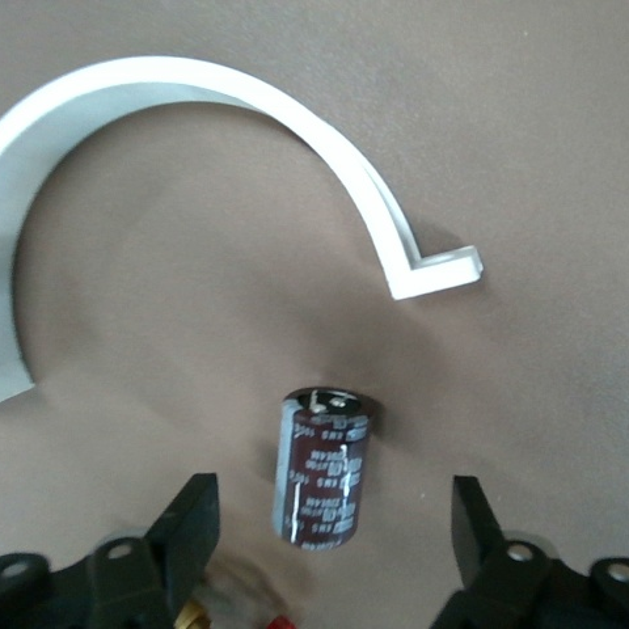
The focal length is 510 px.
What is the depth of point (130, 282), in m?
0.18
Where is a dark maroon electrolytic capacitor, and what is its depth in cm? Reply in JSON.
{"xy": [326, 467], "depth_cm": 15.9}
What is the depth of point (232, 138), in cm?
16.9
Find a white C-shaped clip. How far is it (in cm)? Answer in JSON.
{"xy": [156, 81], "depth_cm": 15.5}
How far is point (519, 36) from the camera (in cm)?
15.3
